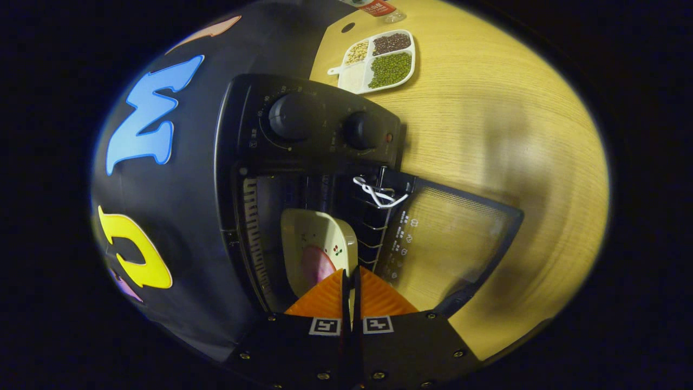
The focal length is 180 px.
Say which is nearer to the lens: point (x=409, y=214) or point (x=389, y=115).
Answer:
point (x=389, y=115)
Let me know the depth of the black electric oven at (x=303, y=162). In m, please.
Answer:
0.122 meters
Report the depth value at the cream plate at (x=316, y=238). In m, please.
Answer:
0.176 meters
